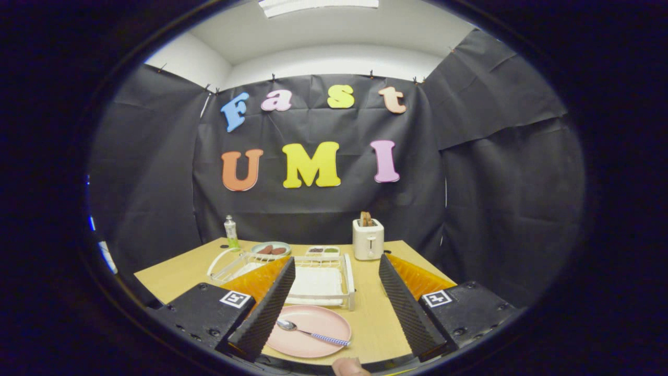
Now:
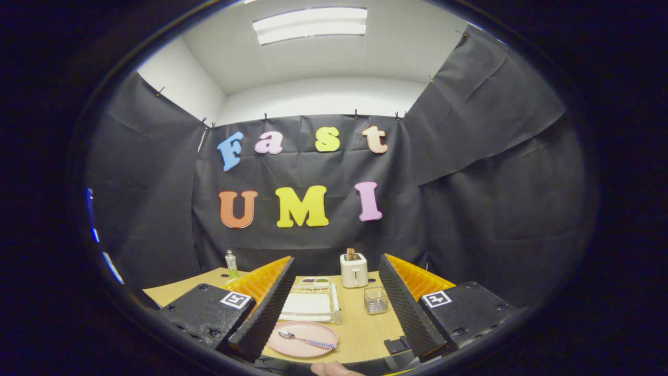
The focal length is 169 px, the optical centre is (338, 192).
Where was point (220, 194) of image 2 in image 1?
[223, 155]
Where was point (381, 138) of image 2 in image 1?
[399, 98]
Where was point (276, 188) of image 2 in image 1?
[284, 145]
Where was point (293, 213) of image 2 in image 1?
[301, 172]
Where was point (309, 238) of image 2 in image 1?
[318, 201]
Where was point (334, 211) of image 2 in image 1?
[347, 170]
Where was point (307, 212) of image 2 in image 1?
[317, 171]
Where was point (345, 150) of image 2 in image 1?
[360, 108]
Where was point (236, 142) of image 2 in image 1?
[241, 102]
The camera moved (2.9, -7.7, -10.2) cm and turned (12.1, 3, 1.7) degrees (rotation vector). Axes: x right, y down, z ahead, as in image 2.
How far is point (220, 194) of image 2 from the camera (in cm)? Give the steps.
In image 1: (223, 155)
Lens distortion: too large to triangulate
Depth ≈ 102.3 cm
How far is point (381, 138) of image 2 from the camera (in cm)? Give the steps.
In image 1: (399, 98)
Lens distortion: too large to triangulate
Depth ≈ 127.2 cm
